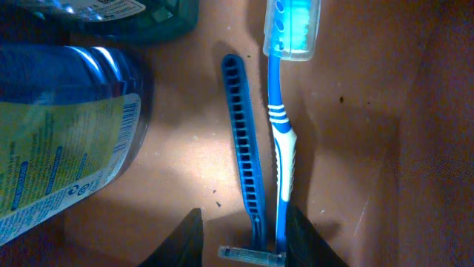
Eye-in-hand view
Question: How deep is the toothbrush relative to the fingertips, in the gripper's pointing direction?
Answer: 4.4 centimeters

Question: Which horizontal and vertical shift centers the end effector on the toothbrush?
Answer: 2.5 centimeters to the right, 7.3 centimeters up

